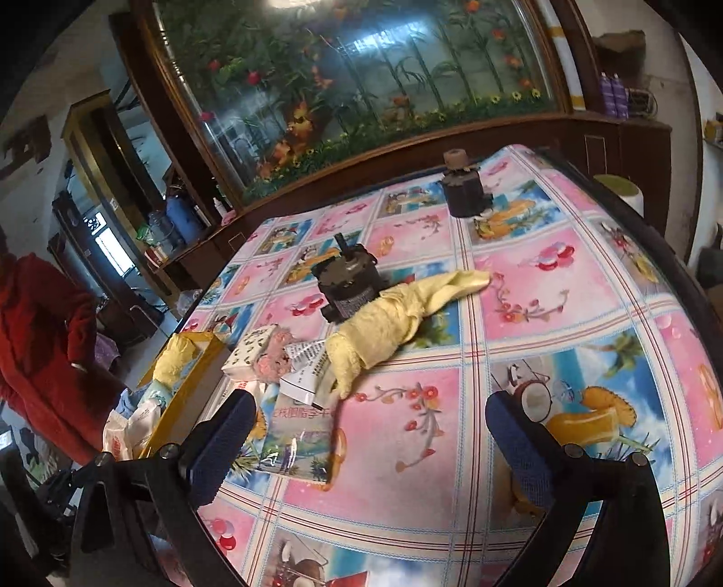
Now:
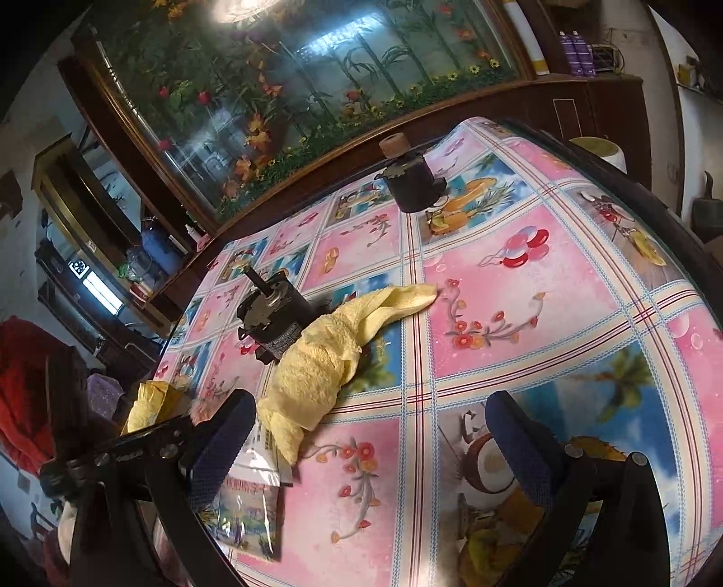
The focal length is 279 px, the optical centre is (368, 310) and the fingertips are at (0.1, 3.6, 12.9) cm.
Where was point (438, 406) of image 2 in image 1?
[490, 360]
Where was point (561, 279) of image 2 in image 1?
[580, 282]
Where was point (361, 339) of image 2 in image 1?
[428, 308]
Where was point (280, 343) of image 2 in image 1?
[354, 302]
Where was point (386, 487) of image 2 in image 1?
[449, 420]
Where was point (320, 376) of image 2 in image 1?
[395, 329]
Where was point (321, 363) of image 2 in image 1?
[398, 320]
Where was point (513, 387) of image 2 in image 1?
[544, 350]
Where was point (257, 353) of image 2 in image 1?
[323, 311]
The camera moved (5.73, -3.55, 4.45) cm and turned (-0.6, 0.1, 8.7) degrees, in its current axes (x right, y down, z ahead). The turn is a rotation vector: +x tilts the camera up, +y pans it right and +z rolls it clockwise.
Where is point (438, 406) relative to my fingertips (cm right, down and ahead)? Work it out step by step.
Match in image 1: (490, 360)
Lens distortion: small
With the camera's turn undone = (490, 360) rotated by (0.6, -0.1, -8.7) degrees = (495, 338)
Parallax in y = 338 − 406 = -68 px
Pixels from centre = 338 − 310 = 28 px
Depth = (focal length × move down − pixels from centre × move ahead) / parallax = (279 × (-3.55) − 28 × 4.45) / (-68) = (-990.45 − 124.6) / (-68) = -1115.05 / (-68) = 16.4 cm
Right of the camera ≈ 4.4 cm
Down from the camera ≈ 6.0 cm
From the fingertips = (right, down, depth) − fingertips = (4.4, 6.0, 16.4) − (0.1, 3.6, 12.9) = (4.3, 2.4, 3.5) cm
Between the fingers? no
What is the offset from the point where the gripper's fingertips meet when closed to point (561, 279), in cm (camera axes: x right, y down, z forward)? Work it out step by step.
Match in image 1: (580, 282)
Lens distortion: too large to triangulate
Depth ≈ 15.3 cm
Right of the camera ≈ 12.8 cm
Down from the camera ≈ -2.1 cm
From the fingertips = (right, down, depth) − fingertips = (12.8, -2.1, 15.3) − (0.1, 3.6, 12.9) = (12.7, -5.7, 2.4) cm
Between the fingers? no
